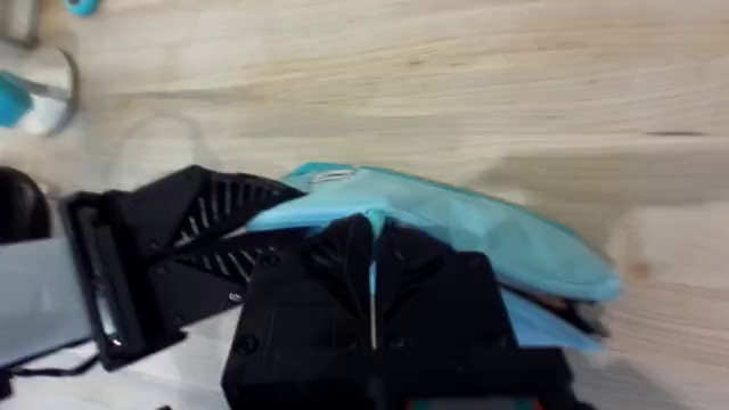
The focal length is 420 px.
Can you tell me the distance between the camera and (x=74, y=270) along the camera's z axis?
219 mm

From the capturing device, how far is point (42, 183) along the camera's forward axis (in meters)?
0.47

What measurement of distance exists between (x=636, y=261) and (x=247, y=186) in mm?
243

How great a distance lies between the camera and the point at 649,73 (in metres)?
0.26

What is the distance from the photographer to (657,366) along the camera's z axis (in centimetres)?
25.4

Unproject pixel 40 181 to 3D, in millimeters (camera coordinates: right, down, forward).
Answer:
(-374, -20, 472)

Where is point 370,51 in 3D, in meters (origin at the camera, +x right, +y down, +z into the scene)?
(0.001, -0.116, 0.329)

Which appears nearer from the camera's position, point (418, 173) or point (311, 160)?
point (418, 173)

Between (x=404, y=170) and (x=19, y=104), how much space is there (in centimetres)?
38.5

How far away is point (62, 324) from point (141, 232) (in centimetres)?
5.7

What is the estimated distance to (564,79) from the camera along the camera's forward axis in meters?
0.28

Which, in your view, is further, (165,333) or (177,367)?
(177,367)

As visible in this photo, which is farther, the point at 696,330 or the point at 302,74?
the point at 302,74

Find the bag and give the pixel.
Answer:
[490,232]

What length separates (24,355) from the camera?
7.84 inches

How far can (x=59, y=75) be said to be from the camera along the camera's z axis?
45.6cm

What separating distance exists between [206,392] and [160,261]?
0.20 m

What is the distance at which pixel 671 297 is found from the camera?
252 mm
